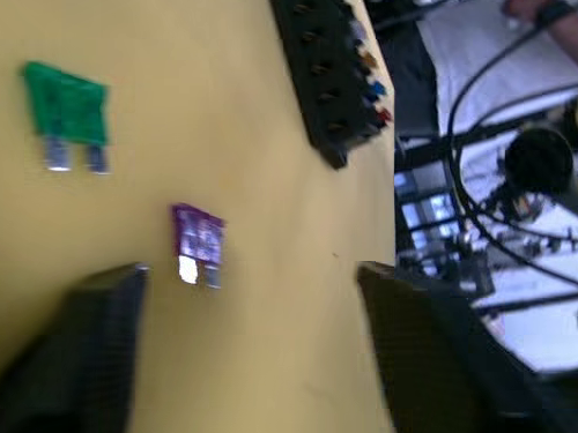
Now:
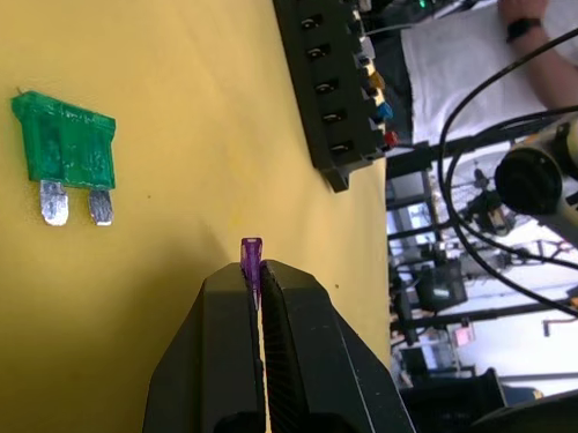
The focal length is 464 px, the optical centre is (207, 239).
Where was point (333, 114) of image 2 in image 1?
[326, 94]
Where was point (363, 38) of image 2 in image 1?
[356, 22]
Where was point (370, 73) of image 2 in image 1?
[362, 54]
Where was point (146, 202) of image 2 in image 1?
[137, 158]
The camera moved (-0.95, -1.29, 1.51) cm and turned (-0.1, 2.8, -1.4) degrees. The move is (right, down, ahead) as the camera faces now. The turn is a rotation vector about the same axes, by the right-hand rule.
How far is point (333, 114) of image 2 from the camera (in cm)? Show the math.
In image 1: (326, 94)
Lens distortion: small
Corrected for the turn = (326, 94) rotated by (0.1, -2.8, 1.4) degrees = (306, 97)
Parallax in x = 306 − 333 = -27 px
Pixels from centre = 306 − 207 = 99 px
Depth = (focal length × move right − pixels from centre × move ahead) ÷ parallax = (464 × (-0.95) − 99 × 1.51) ÷ (-27) = (-440.8 − 149.49) ÷ (-27) = -590.29 ÷ (-27) = 21.9 cm
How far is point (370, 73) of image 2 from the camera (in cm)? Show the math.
In image 1: (362, 54)
Lens distortion: small
Corrected for the turn = (362, 54) rotated by (0.1, -2.8, 1.4) degrees = (342, 59)
Parallax in x = 342 − 370 = -28 px
Pixels from centre = 342 − 207 = 135 px
Depth = (focal length × move right − pixels from centre × move ahead) ÷ parallax = (464 × (-0.95) − 135 × 1.51) ÷ (-28) = (-440.8 − 203.85) ÷ (-28) = -644.65 ÷ (-28) = 23.0 cm
